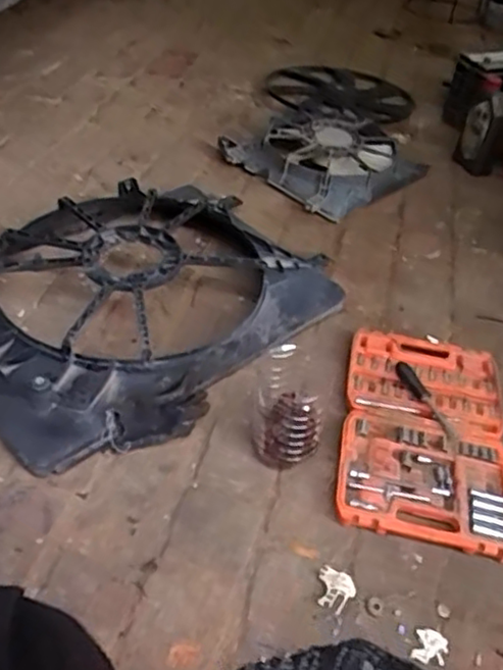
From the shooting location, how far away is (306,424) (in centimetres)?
88.6

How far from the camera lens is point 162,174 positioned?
1.56 m

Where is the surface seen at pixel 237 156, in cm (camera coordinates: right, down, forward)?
(-3.5, -43.6, 158.2)

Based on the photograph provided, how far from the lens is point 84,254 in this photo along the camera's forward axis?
111.3 centimetres

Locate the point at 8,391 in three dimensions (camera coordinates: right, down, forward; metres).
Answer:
(-0.353, 0.081, 0.971)

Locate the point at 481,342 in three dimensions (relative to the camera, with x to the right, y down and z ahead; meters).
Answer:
(0.417, 0.012, 1.191)

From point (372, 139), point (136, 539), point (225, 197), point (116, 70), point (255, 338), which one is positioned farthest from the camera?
point (116, 70)

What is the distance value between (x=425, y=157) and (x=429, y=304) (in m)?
0.64

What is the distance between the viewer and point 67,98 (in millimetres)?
1809

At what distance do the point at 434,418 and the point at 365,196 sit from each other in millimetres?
658

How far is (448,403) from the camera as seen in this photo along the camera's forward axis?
3.402 feet

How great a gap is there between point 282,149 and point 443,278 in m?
0.52

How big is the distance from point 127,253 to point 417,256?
0.60 meters

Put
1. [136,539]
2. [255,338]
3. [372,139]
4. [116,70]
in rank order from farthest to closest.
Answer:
1. [116,70]
2. [372,139]
3. [255,338]
4. [136,539]

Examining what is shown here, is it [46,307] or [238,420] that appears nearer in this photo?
[238,420]

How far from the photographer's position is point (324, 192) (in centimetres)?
146.9

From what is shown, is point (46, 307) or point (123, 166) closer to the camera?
point (46, 307)

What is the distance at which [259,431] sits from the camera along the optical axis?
3.090ft

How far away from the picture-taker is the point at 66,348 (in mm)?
979

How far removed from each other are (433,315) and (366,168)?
46.7cm

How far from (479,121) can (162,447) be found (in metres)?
1.16

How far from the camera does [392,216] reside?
1.48 meters
